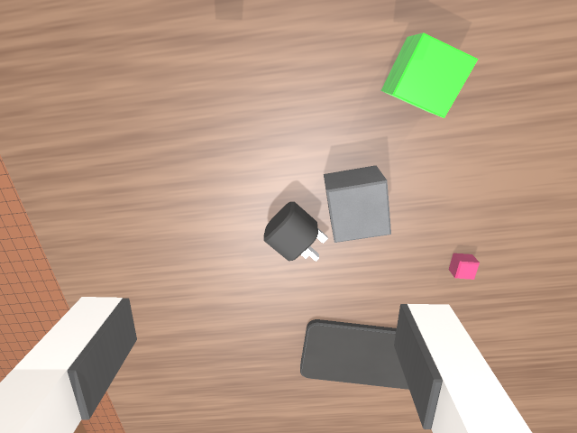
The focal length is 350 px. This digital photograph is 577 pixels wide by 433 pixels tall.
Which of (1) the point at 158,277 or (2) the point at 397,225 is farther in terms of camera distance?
(1) the point at 158,277

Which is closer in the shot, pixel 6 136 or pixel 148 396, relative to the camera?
pixel 6 136

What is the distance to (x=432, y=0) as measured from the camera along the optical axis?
0.247 meters

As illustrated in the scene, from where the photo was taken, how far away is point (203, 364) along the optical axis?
39.0 centimetres

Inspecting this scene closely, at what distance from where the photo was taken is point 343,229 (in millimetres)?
270

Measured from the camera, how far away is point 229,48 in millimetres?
264

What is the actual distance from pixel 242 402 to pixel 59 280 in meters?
0.239

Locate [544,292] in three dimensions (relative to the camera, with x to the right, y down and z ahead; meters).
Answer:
(0.244, 0.073, 0.337)

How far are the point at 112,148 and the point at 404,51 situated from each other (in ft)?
0.791

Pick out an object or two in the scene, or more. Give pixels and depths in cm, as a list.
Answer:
- phone (352,354): 36.6 cm
- plug (293,233): 28.0 cm
- cube (358,204): 26.2 cm
- block (463,266): 30.9 cm

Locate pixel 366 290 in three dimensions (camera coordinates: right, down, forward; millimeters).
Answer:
(76, 71, 344)

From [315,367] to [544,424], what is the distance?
0.917 ft

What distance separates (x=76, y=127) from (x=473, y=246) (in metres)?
0.358

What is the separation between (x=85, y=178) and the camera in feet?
1.012

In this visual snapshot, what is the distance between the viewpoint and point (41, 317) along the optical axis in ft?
4.149

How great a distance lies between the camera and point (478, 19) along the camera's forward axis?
25.0 cm

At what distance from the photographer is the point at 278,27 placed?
0.257 meters
